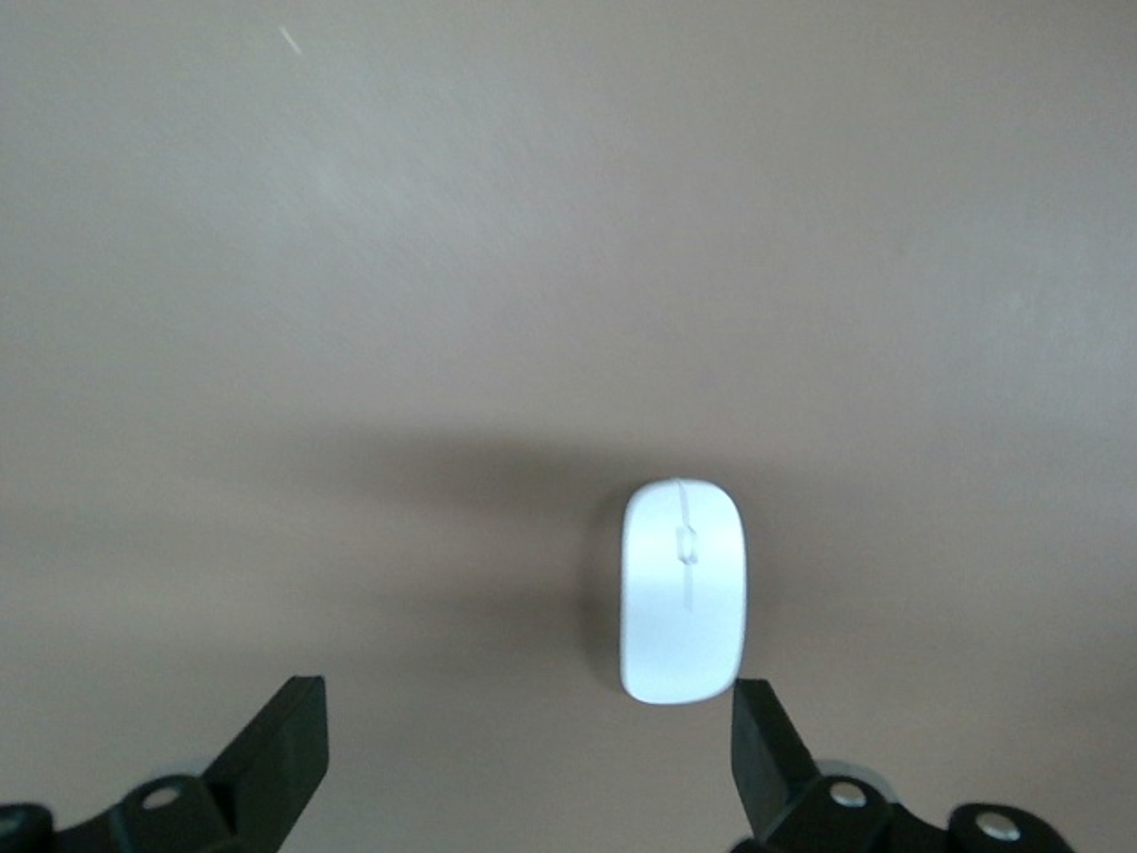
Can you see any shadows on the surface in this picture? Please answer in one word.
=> Yes
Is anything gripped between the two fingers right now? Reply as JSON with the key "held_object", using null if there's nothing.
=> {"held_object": null}
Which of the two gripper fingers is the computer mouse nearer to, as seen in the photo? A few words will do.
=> The right finger
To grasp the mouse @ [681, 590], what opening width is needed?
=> 61 mm
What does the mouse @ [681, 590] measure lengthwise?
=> 112 mm
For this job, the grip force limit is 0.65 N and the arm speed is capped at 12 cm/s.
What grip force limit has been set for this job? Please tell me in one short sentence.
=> The grip force limit is 0.65 N.
